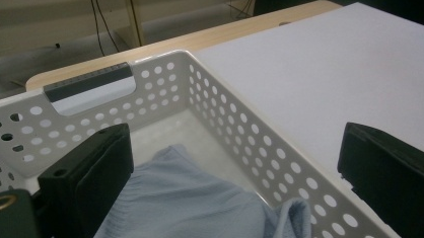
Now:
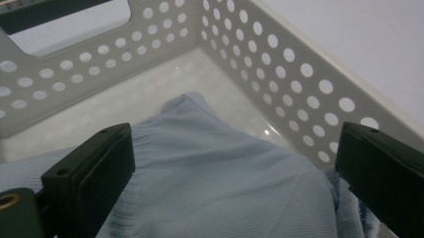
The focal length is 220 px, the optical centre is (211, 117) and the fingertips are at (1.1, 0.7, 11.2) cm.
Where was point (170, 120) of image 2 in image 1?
[158, 165]
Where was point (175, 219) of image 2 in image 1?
[150, 237]
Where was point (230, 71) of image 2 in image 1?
[210, 128]
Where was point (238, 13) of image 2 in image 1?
[211, 88]
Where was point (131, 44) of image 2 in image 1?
[134, 107]
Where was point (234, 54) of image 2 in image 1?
[211, 115]
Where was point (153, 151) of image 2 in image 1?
[142, 188]
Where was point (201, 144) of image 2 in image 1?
[179, 183]
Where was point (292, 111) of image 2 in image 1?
[252, 160]
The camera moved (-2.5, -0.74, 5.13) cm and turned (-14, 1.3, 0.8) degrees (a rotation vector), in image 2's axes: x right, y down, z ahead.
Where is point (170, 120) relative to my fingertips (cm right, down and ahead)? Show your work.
Same point in image 1: (158, 165)
Lens distortion: small
Corrected for the turn = (158, 165) rotated by (14, -1.3, -0.8) degrees = (154, 111)
Shift in x = 154 - 170 = -16 px
Pixels from centre = 154 - 211 = -57 px
Depth = (focal length * move right - pixels from centre * move ahead) / shift = (220 * (-2.5) - (-57) * 5.13) / (-16) = (-550 - (-292.41)) / (-16) = -257.59 / (-16) = 16.1 cm
Right of the camera = (x - centre x) * depth / focal length = (170 - 211) * 16.1 / 220 = -3.0 cm
Down from the camera = (y - centre y) * depth / focal length = (120 - 117) * 16.1 / 220 = 0.2 cm
Offset = (right, down, depth) - fingertips = (-3.0, 0.2, 16.1) - (1.1, 0.7, 11.2) = (-4.1, -0.5, 4.9) cm
Between the fingers? no
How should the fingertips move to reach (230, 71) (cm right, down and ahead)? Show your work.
Same point in image 1: (210, 128)
Lens distortion: small
Corrected for the turn = (210, 128) rotated by (14, -1.3, -0.8) degrees = (205, 74)
Shift in x = 205 - 230 = -25 px
Pixels from centre = 205 - 211 = -6 px
Depth = (focal length * move right - pixels from centre * move ahead) / shift = (220 * (-2.5) - (-6) * 5.13) / (-25) = (-550 - (-30.78)) / (-25) = -519.22 / (-25) = 20.8 cm
Right of the camera = (x - centre x) * depth / focal length = (230 - 211) * 20.8 / 220 = 1.8 cm
Down from the camera = (y - centre y) * depth / focal length = (71 - 117) * 20.8 / 220 = -4.3 cm
Offset = (right, down, depth) - fingertips = (1.8, -4.3, 20.8) - (1.1, 0.7, 11.2) = (0.7, -5.0, 9.6) cm
Between the fingers? no
